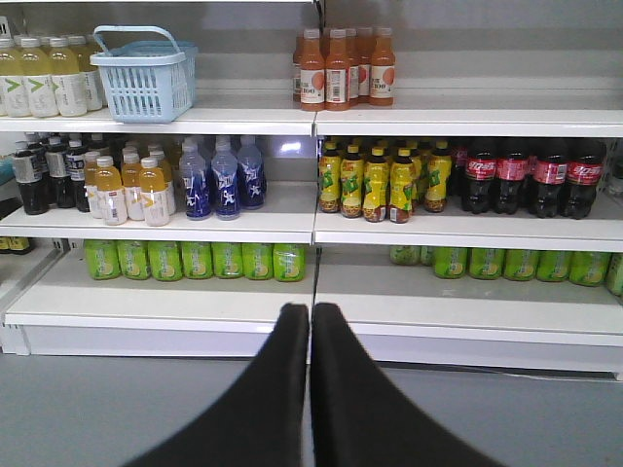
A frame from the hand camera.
Depth comparison of the coke at (510, 177) and the basket at (140, 79): the farther is the coke.
Checking the spot at pixel (290, 369) against the spot at pixel (48, 325), the one with less depth is the spot at pixel (290, 369).
Measured in 3D, the distance from the spot at pixel (262, 308) to the spot at pixel (190, 153) is 1.6ft.
The spot at pixel (262, 308) is at a depth of 4.6ft.
The depth of the spot at pixel (364, 172) is 4.3ft.
